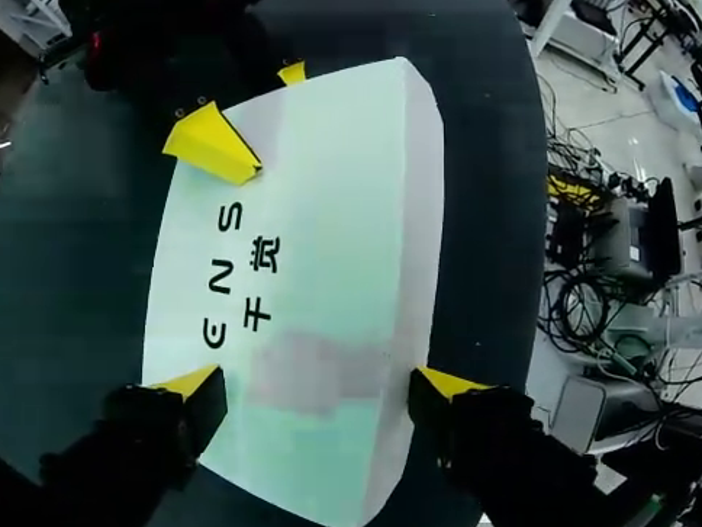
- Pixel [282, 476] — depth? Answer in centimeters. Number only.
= 9.6
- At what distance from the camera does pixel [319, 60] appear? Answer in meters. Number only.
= 0.205
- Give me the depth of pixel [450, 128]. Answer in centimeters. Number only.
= 19.6
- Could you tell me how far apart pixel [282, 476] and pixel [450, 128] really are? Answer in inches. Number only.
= 8.9
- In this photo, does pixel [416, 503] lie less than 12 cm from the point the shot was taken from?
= No.
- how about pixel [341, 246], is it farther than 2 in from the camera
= Yes.
